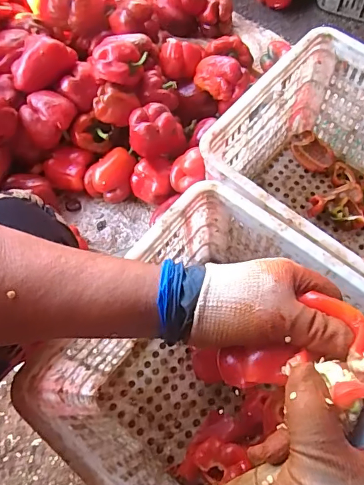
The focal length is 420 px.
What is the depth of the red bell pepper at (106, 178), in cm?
85.4
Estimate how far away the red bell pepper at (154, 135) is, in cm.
81.9
